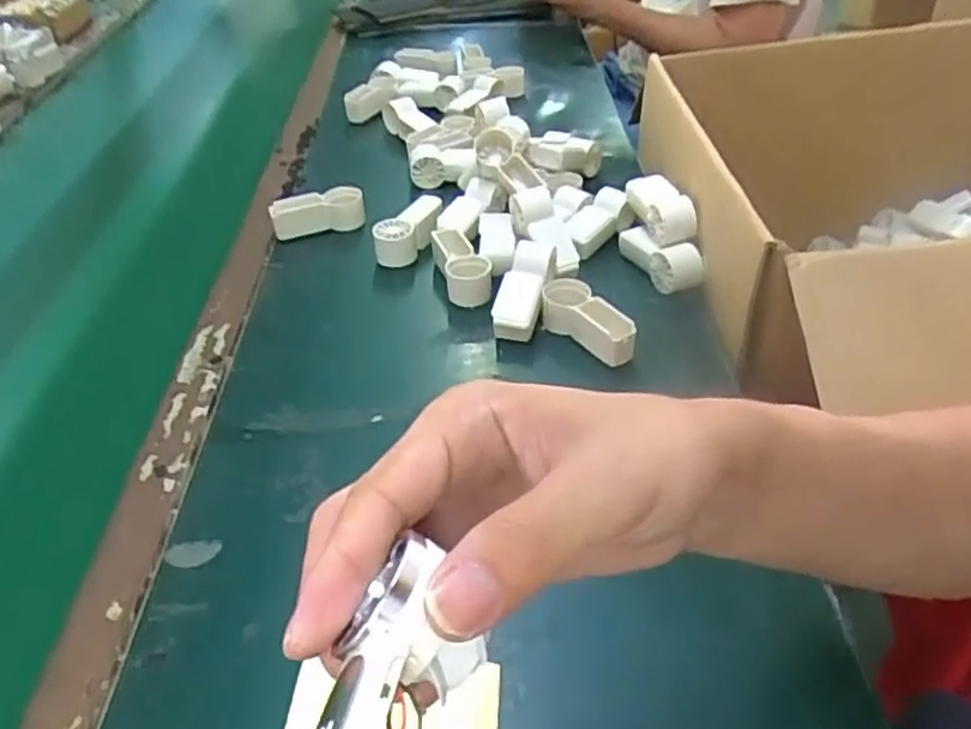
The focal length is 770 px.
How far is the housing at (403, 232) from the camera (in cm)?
75.3
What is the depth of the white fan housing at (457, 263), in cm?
69.2
